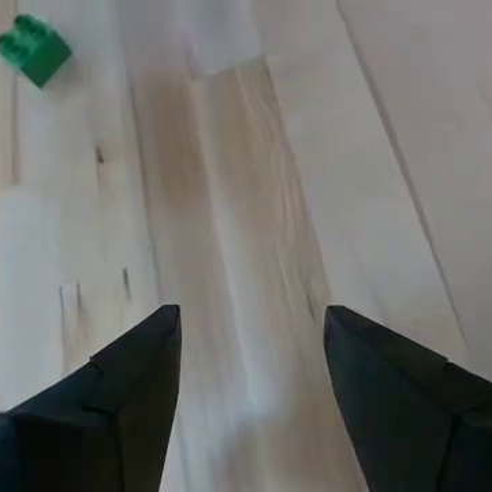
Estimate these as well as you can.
Q: The green block seen at (32, 48): how wide? Measure in metres. Just the number.
A: 0.04
